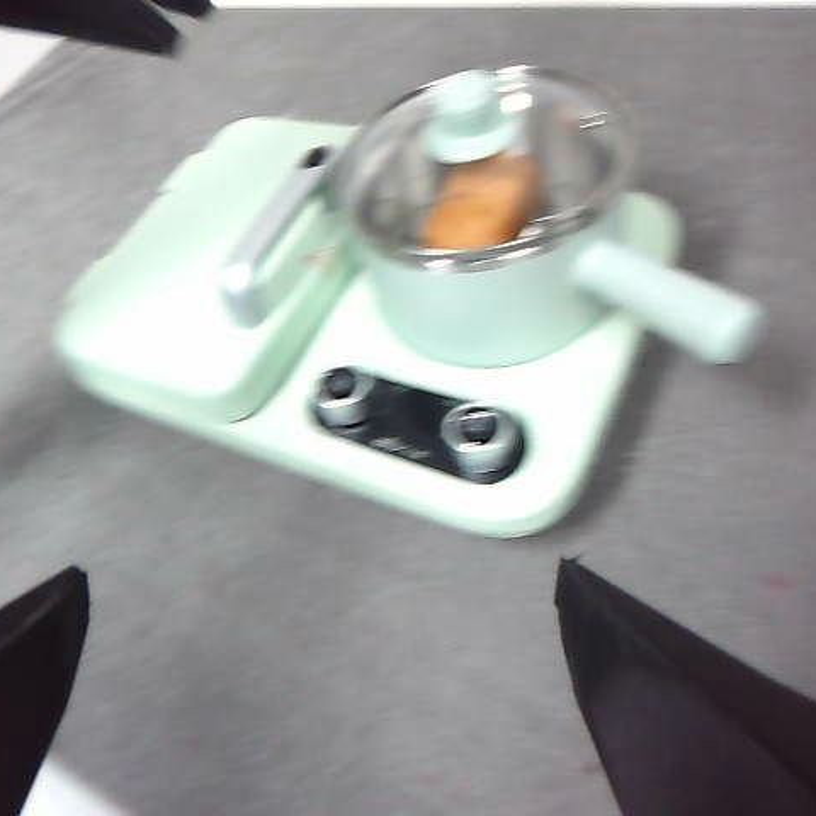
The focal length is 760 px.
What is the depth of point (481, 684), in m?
0.40
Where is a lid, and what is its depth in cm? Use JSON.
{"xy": [555, 135], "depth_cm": 41.1}
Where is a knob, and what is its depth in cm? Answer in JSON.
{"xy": [483, 437], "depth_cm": 39.8}
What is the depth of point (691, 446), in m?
0.44
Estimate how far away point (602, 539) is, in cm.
42.3
